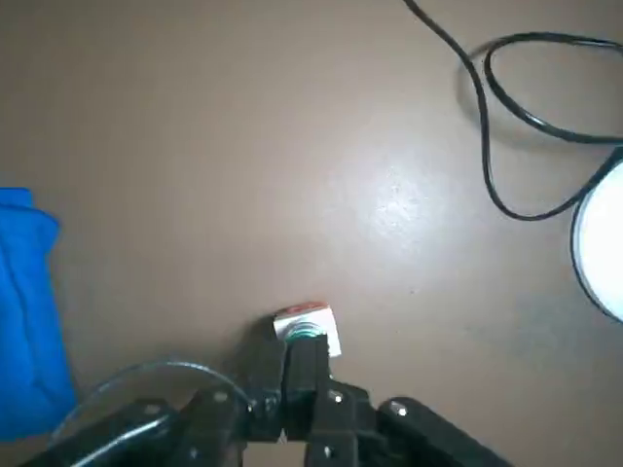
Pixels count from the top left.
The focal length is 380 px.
Operator: Depth reading at the point at (x=96, y=221)? Reply in plain English.
Robot: The z-distance from the camera to the point at (x=96, y=221) is 277 mm.
Operator: distance camera the point at (x=97, y=216)
Reply in plain English.
Robot: Judging by eye, the point at (x=97, y=216) is 277 mm from the camera.
Operator: Tell me the distance from the viewpoint to the point at (x=419, y=205). Reply in plain English.
Robot: Along the camera's viewing axis, the point at (x=419, y=205) is 277 mm out.
Operator: distance camera the point at (x=62, y=48)
Reply in plain English.
Robot: The z-distance from the camera to the point at (x=62, y=48) is 272 mm.
Operator: camera to the point at (x=471, y=135) distance pls
Reply in plain English.
Robot: Relative to the camera, the point at (x=471, y=135) sits at a depth of 275 mm.
Operator: What's the distance to the point at (x=240, y=230) from the camera position? Reply in plain English.
Robot: The point at (x=240, y=230) sits 278 mm from the camera.
